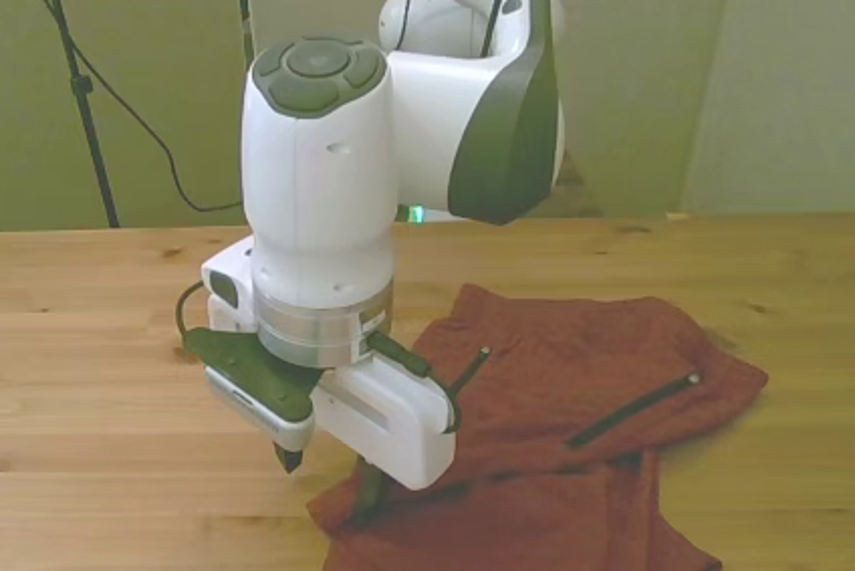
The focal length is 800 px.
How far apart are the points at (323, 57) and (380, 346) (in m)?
0.170
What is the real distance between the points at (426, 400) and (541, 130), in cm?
17.0
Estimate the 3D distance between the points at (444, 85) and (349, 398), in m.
0.200
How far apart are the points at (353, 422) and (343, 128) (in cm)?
20.4
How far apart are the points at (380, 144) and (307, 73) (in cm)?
5.1
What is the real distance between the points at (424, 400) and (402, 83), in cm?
18.7
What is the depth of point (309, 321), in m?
0.459
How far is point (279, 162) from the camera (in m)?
0.402
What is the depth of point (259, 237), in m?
0.445
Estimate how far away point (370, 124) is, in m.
0.398
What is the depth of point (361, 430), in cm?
50.8
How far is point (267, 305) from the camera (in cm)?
46.8
